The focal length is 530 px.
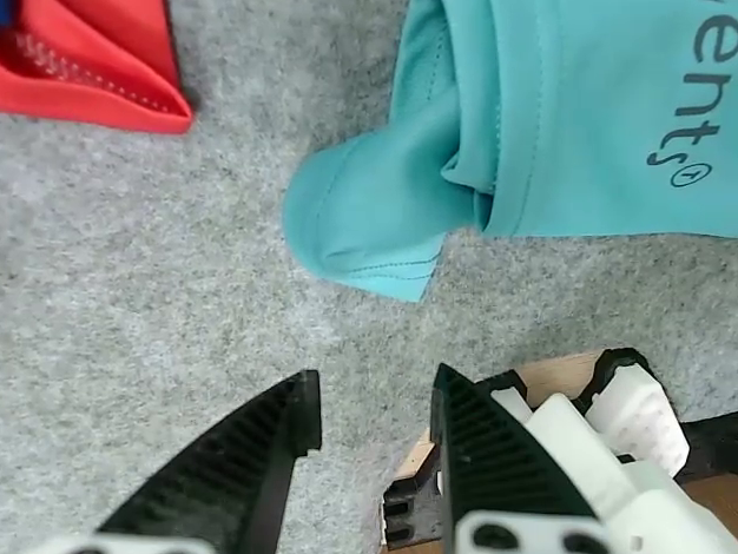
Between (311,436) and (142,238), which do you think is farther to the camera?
(142,238)

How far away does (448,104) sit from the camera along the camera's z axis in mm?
157

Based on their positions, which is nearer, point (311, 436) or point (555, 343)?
point (311, 436)

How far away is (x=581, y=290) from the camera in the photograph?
8.02 inches

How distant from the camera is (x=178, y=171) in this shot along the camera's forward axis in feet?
0.508

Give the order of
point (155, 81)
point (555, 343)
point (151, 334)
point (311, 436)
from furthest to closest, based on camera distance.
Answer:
point (555, 343)
point (151, 334)
point (155, 81)
point (311, 436)

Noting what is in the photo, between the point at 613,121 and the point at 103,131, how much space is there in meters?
0.152

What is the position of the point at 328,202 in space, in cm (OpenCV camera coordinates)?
(-1.3, -2.3, 16.6)

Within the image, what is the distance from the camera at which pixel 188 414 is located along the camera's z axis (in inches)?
7.93

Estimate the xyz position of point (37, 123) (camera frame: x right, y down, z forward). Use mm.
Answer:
(-90, -42, 143)

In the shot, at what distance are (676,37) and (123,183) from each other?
6.56 inches

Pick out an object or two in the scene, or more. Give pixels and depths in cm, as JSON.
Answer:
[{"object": "red shirt", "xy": [94, 53], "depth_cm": 13.6}]

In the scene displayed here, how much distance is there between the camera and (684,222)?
19.5 cm

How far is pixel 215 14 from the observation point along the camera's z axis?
13.7cm

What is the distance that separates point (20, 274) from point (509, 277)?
0.532ft

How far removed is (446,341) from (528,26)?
11.0 cm

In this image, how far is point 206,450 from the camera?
0.095 m

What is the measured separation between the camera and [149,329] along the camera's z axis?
0.180m
